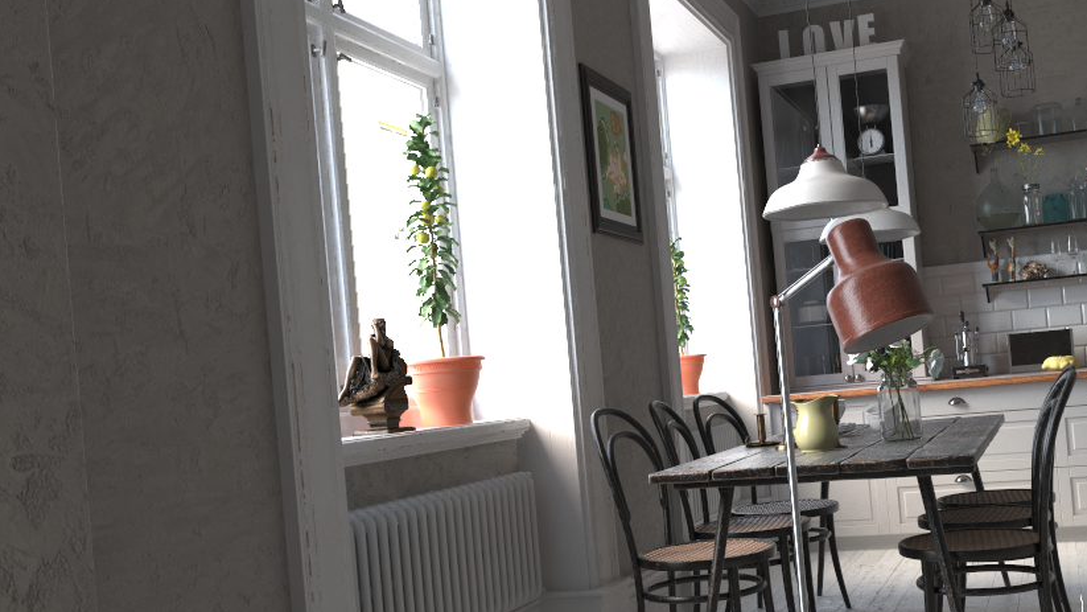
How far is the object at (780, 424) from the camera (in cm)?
385.0
